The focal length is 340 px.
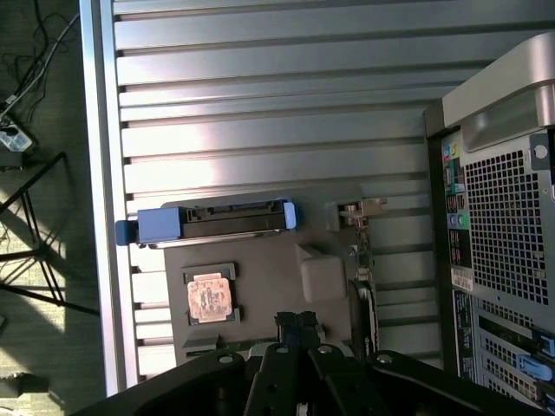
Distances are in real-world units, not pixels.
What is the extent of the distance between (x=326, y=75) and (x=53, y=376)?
4.619 feet

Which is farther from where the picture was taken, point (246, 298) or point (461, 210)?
point (246, 298)

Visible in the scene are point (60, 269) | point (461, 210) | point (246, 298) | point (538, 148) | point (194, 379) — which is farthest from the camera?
point (60, 269)

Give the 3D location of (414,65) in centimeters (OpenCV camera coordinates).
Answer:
(15.2, -16.3, 37.5)

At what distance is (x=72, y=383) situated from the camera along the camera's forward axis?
1.21 metres

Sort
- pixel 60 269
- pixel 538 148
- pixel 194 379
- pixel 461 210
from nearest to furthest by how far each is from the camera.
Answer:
pixel 194 379, pixel 538 148, pixel 461 210, pixel 60 269

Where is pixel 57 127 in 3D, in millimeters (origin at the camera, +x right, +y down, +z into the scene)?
(-784, -303, 1211)

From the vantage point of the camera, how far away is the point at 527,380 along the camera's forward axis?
282mm

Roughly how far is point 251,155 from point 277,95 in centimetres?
7.3

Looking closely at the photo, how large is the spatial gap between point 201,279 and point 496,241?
27.4 cm

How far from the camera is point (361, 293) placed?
0.986ft

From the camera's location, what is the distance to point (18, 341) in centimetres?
121.3

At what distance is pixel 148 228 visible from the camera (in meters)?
0.21

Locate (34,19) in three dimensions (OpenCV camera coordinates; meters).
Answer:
(-0.876, -0.698, 1.222)

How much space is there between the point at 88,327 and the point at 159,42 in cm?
115.8

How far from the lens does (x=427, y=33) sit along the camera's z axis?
14.81 inches

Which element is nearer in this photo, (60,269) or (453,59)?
(453,59)

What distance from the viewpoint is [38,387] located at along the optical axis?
1.21 metres

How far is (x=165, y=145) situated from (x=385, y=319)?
30.8 cm

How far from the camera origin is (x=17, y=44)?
4.005 ft

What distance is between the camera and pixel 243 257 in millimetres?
364

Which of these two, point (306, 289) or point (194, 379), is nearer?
point (194, 379)

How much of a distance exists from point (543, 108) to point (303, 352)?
8.89 inches
